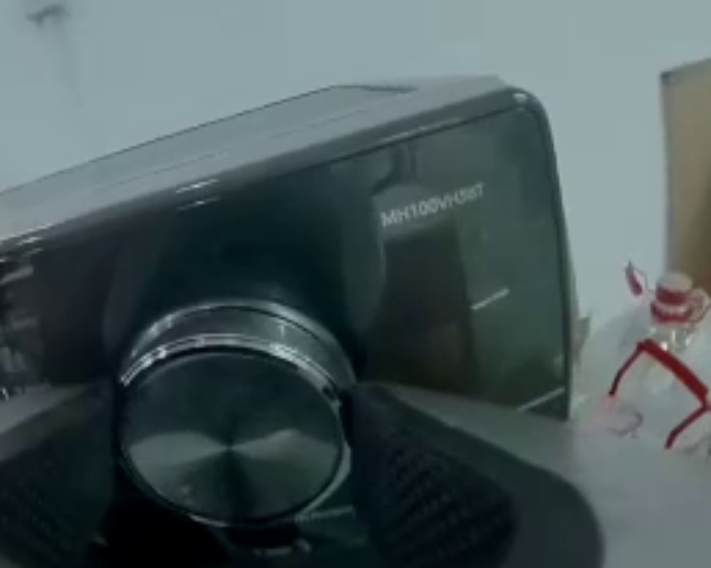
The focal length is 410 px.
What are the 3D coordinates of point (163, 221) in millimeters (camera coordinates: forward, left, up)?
(89, 44, 13)

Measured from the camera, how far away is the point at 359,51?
0.780 meters

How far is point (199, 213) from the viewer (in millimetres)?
91

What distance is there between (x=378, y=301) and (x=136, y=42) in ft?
2.898

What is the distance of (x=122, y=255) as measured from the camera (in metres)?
0.089

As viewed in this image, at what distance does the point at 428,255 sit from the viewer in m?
0.112

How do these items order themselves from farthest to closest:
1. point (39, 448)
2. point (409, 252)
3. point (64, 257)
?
point (409, 252)
point (64, 257)
point (39, 448)

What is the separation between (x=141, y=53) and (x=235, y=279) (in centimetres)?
86.4

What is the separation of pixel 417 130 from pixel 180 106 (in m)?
0.831

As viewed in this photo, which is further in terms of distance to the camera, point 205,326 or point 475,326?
point 475,326

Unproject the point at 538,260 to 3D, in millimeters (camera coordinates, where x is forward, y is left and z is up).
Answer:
(123, -52, 5)

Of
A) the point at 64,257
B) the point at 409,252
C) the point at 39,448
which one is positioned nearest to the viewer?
the point at 39,448

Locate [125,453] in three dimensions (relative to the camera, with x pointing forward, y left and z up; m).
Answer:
(0.092, 0.053, -0.044)

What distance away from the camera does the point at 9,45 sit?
2.048ft

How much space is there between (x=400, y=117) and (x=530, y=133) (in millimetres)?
36

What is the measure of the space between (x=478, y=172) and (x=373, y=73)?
0.804 m

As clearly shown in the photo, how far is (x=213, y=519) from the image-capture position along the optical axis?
0.105m

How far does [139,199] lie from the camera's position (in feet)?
0.287

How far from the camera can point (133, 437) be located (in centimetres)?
9.1

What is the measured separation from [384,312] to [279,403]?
3.5 cm

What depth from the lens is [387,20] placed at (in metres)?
0.762

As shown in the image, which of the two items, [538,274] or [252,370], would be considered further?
[538,274]

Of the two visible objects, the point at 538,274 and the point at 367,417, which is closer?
the point at 367,417
